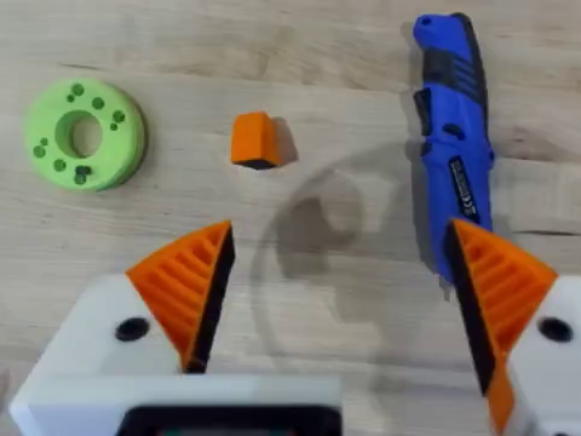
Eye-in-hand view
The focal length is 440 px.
Query: Tell me by how much the spot at (12, 21) is farther from the camera than the spot at (423, 91).
[A] 0.06 m
[B] 0.03 m
[C] 0.01 m
[D] 0.02 m
Result: A
Query: Could you estimate how far the spot at (487, 40) is from the camera?
[A] 0.12 m
[B] 0.20 m
[C] 0.34 m
Result: C
Query: Can you measure the spot at (423, 91) to the spot at (193, 171)?
[A] 0.33 m
[B] 0.20 m
[C] 0.57 m
[D] 0.96 m
Result: B
